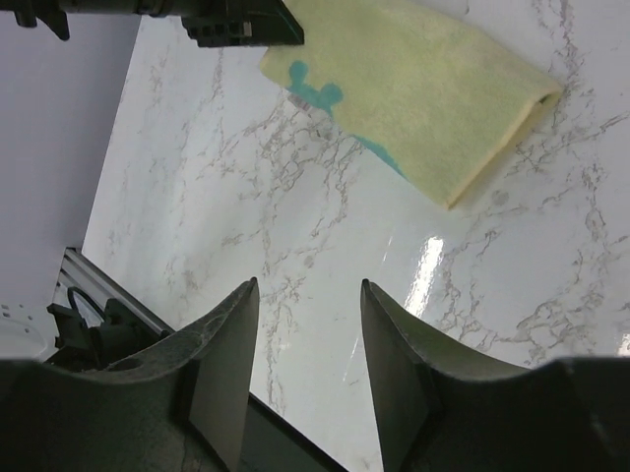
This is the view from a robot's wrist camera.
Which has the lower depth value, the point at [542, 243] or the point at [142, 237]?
The point at [542, 243].
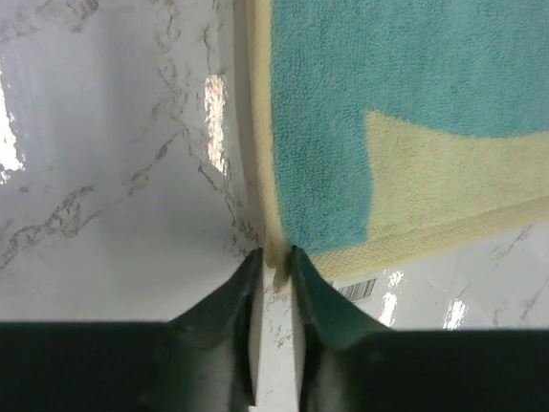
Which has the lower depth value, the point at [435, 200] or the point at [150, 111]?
The point at [150, 111].
